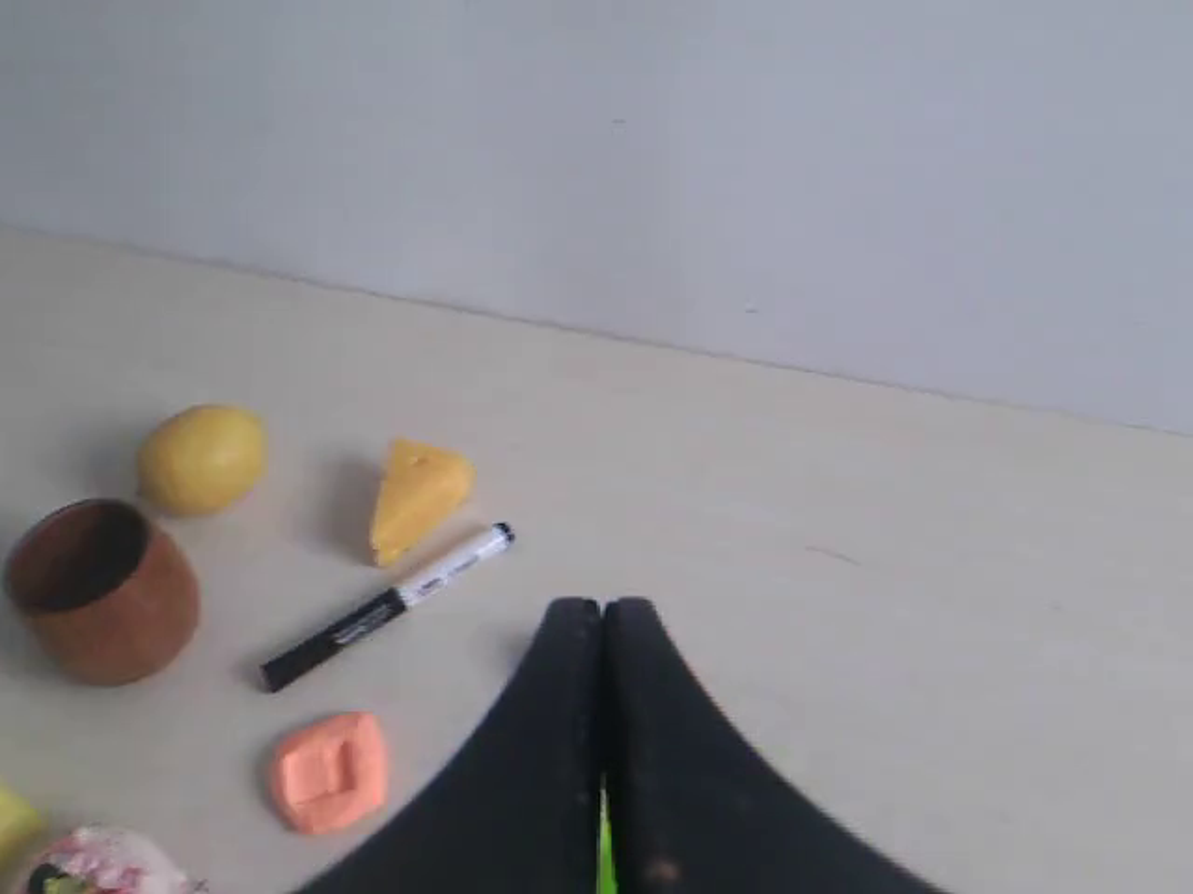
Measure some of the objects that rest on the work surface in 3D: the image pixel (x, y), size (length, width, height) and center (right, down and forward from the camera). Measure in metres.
1. brown cup: [103, 591]; [0.079, 0.068, 0.078]; [-0.242, 0.077, 0.467] m
2. yellow object: [204, 459]; [0.070, 0.047, 0.050]; [-0.224, 0.013, 0.538] m
3. yellow object: [424, 485]; [0.071, 0.048, 0.032]; [-0.110, 0.031, 0.533] m

